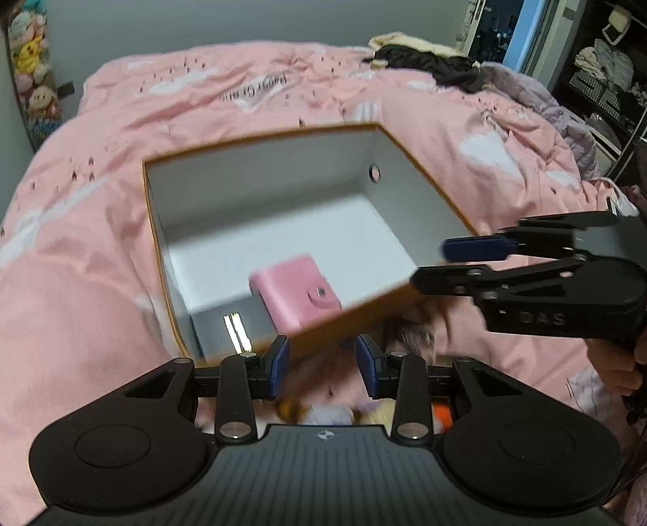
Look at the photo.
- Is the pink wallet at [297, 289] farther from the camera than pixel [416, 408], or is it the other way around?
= pink wallet at [297, 289]
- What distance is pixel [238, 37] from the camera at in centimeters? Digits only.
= 136.5
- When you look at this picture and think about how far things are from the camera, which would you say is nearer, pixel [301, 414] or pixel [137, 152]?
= pixel [301, 414]
